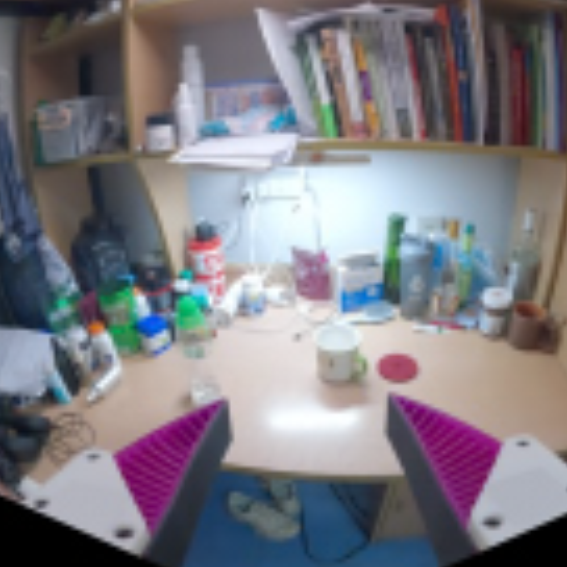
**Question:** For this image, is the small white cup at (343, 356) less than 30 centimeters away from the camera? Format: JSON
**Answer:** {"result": false}

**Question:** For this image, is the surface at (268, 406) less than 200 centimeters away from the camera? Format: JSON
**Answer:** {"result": true}

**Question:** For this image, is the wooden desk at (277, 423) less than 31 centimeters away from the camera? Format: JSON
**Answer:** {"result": false}

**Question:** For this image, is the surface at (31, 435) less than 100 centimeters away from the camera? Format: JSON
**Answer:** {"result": true}

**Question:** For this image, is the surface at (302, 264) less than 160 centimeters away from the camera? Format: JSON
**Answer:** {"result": true}

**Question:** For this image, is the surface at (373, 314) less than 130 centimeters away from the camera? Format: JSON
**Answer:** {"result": true}

